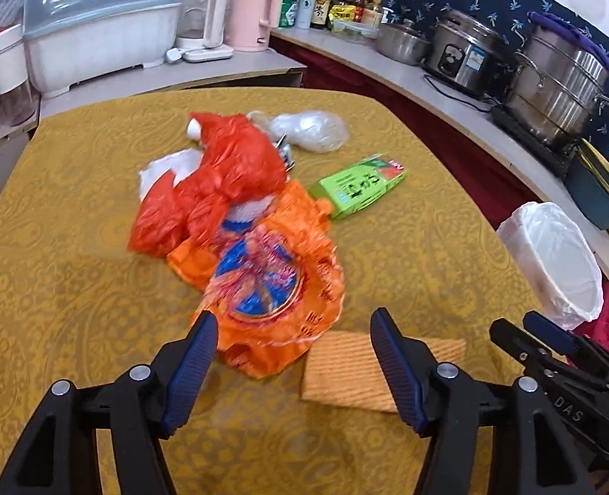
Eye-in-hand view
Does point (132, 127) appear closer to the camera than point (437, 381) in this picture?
no
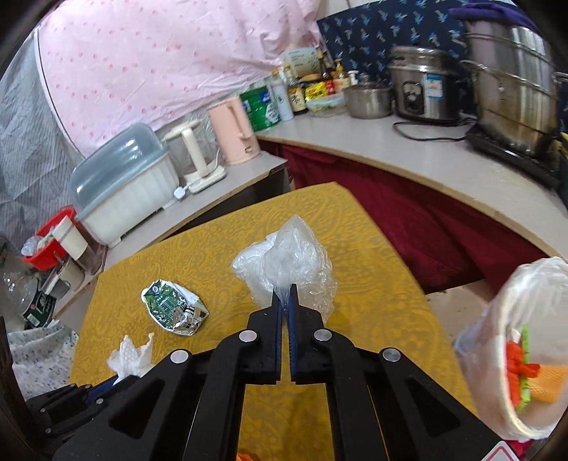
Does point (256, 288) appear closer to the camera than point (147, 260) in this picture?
yes
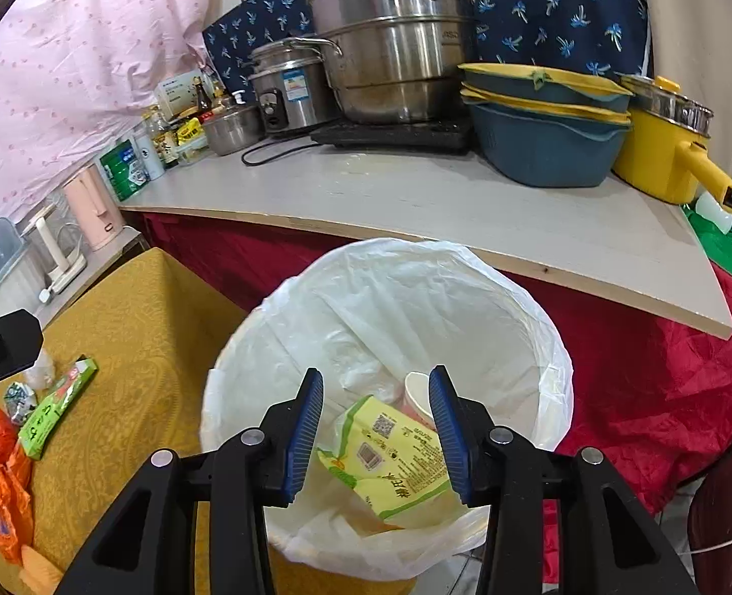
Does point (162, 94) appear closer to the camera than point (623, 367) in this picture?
no
